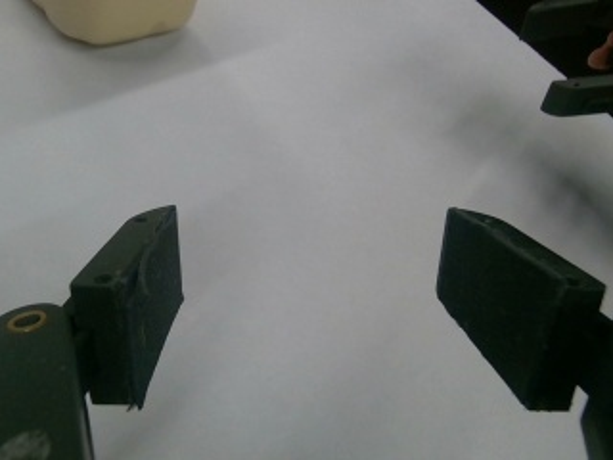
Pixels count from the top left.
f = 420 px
Operator: From where this photo was taken, how far away is the surface at column 353, row 85 (centimeters)? Round it. Leave out the unit.
Robot: 30
Operator: Depth estimate for the surface at column 119, row 215, please. Use centimeters. Round it. Leave out the unit.
Robot: 17
Operator: Could you estimate how far the surface at column 8, row 37 is from the camera (centimeters)? Round it. Leave out the unit.
Robot: 18
